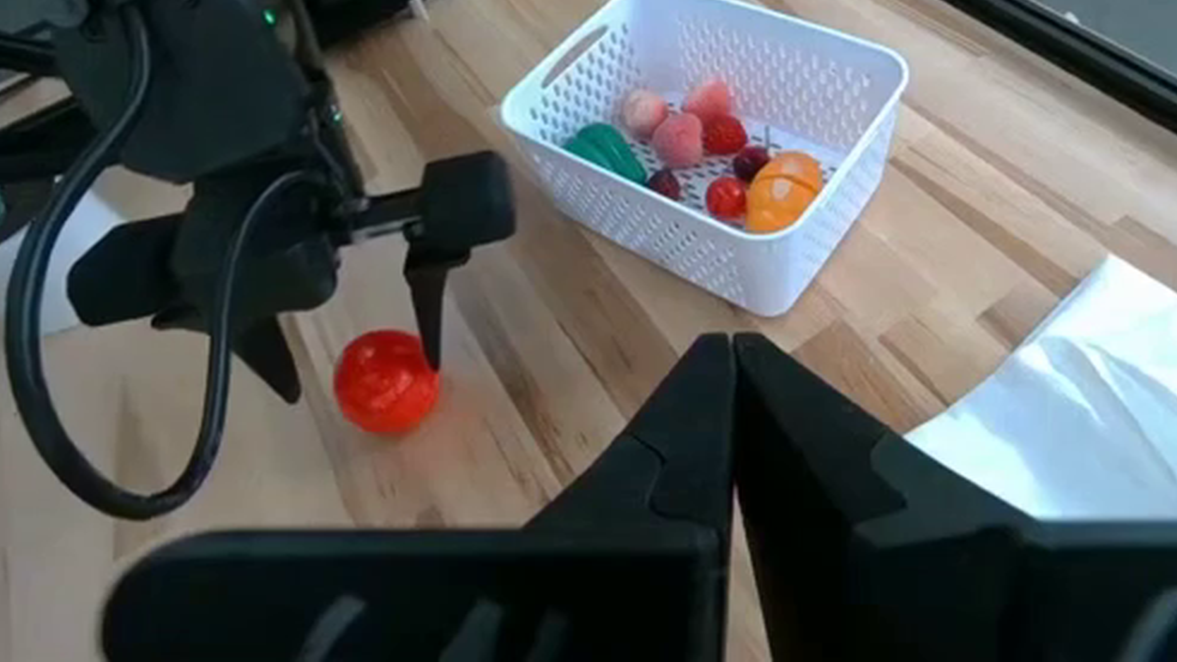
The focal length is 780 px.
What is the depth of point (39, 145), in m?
0.61
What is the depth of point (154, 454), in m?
0.43
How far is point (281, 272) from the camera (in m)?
0.31
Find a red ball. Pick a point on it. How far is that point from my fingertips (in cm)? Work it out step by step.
Where the fingertips would meet: pixel (741, 364), depth ≈ 10.9 cm
Red ball: pixel (387, 377), depth ≈ 39.4 cm
Ahead = object depth - fingertip depth = 39.4 - 10.9 = 28.5 cm
Right of the fingertips ≈ -15.2 cm
Down from the fingertips ≈ 5.6 cm
Total distance = √(ahead² + right² + down²) = √(28.5² + (-15.2)² + 5.6²) = 32.8 cm
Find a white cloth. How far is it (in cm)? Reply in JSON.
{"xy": [1147, 418], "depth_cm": 32.7}
